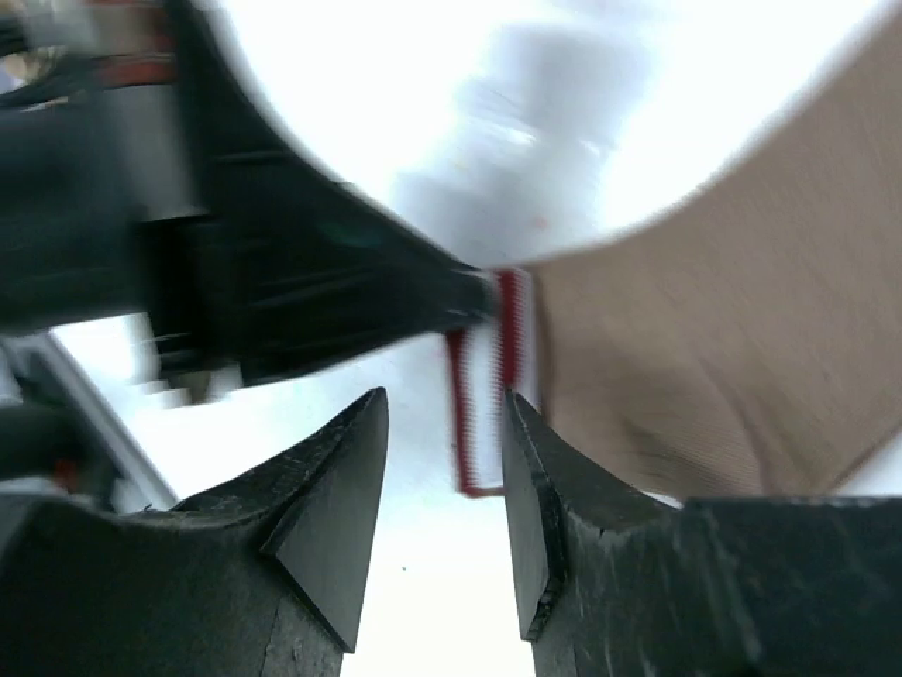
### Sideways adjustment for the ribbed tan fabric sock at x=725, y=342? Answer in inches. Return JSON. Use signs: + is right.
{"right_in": 3.2}

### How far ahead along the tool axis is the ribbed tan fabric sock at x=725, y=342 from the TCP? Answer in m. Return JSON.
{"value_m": 0.021}

